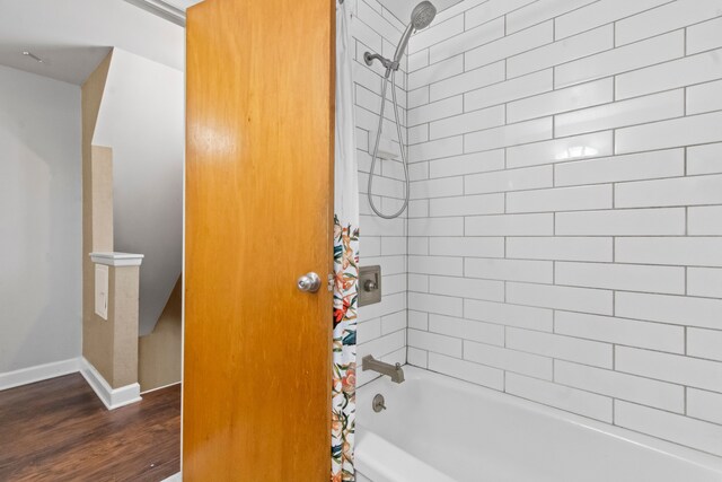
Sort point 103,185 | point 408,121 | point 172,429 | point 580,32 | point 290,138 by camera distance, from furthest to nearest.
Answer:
point 103,185
point 172,429
point 408,121
point 580,32
point 290,138

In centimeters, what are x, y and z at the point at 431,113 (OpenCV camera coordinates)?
(34, -62, 167)

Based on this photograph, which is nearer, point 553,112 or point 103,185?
point 553,112

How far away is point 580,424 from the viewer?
123cm

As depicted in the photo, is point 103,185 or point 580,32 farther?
point 103,185

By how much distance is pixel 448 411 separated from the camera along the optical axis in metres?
1.55

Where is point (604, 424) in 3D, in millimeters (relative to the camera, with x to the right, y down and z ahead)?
(855, 647, 1216)

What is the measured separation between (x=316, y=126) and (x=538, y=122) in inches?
35.7

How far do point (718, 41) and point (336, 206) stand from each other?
1.24 meters

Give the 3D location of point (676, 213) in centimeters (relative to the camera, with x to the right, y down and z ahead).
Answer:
(100, -9, 110)

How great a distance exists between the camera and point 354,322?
1.06 m

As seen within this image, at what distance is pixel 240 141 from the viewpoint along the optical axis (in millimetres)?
1202

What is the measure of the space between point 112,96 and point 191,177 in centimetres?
160

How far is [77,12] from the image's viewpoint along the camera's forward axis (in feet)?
6.31

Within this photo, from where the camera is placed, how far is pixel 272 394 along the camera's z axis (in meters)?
1.11

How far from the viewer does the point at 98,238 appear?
2.71m

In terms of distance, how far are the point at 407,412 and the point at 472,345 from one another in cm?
43

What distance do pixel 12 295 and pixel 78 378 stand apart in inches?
33.7

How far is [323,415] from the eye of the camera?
1.00m

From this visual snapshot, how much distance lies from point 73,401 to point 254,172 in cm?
266

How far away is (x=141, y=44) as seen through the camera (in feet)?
7.16

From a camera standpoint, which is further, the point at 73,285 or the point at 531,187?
the point at 73,285

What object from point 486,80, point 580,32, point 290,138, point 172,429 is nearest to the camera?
point 290,138
